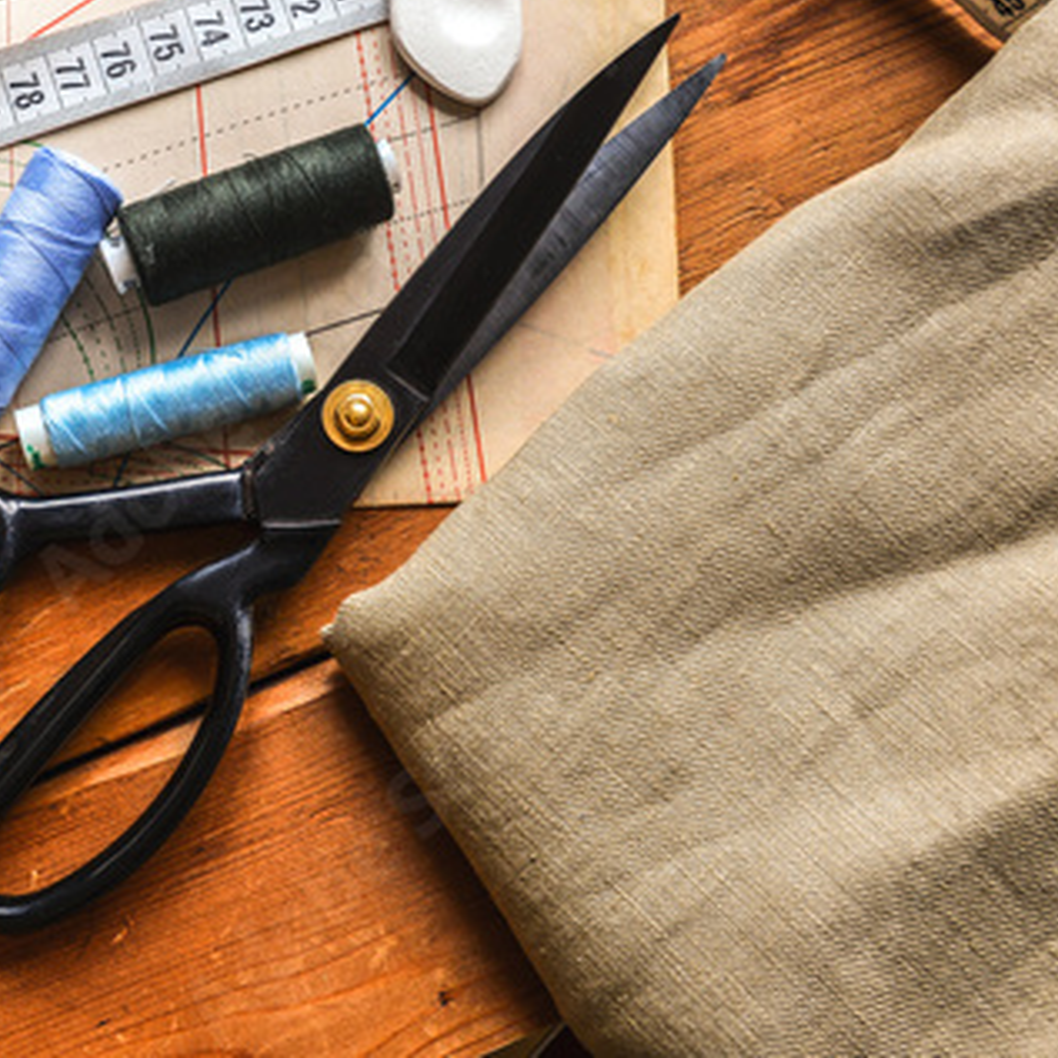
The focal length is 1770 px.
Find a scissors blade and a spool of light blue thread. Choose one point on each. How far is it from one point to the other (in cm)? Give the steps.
Scissors blade: at (445, 308), depth ~ 36.4 cm
Spool of light blue thread: at (165, 402), depth ~ 37.3 cm
Gap across the image ~ 6.1 cm
Depth gap = 37.3 - 36.4 = 0.9 cm
Total distance = sqrt(gap across the image**2 + depth gap**2) = sqrt(6.1**2 + 0.9**2) = 6.2 cm
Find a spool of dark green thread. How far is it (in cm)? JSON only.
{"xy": [251, 215], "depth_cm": 37.3}
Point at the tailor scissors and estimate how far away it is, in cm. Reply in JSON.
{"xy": [245, 495], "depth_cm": 36.4}
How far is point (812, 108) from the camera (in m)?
0.396
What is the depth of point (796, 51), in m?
0.398
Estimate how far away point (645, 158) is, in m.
0.380
